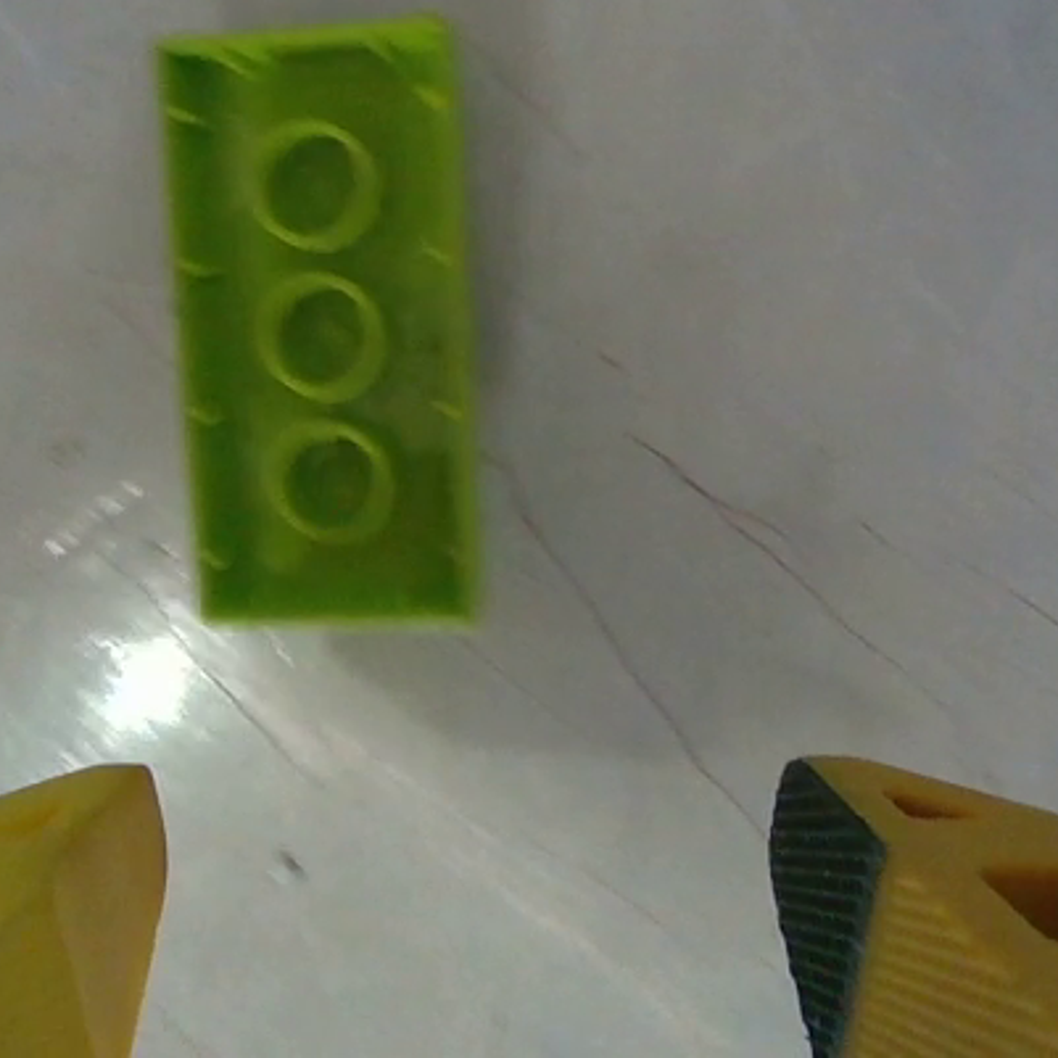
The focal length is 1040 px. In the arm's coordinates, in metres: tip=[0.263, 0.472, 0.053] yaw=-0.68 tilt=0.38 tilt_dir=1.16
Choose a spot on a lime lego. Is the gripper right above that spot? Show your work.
Lime lego: at (325, 394)
Where the gripper would land: (497, 690)
Error right in the image ~ -0.016 m
Error up in the image ~ 0.037 m
Image right, in the arm's axes = (cos(yaw), sin(yaw)) = (cos(-0.68), sin(-0.68)) = (0.778, -0.629)
Image up, in the arm's axes = (-sin(yaw), cos(yaw)) = (0.629, 0.778)
Move = error right * image right + error up * image up = -0.016 * (0.778, -0.629) + 0.037 * (0.629, 0.778) = (0.011, 0.039) m
Goal = tip + move = (0.263, 0.472) + (0.011, 0.039) = (0.274, 0.511) m
Length of the move = sqrt(0.011**2 + 0.039**2) = 0.041 m
Lined up (within 0.02 m)? 0.041 >= 0.02, so no
